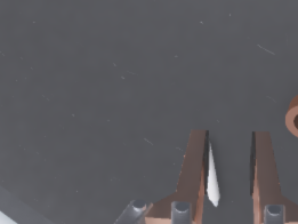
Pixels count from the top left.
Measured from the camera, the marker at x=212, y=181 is 20 inches away.
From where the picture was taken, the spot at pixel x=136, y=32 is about 16 inches away.
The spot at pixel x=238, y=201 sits 22 inches from the camera.
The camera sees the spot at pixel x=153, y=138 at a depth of 21 inches.
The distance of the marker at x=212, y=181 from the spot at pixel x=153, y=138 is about 4 inches.
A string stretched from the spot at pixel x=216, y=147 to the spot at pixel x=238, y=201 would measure 5 inches.
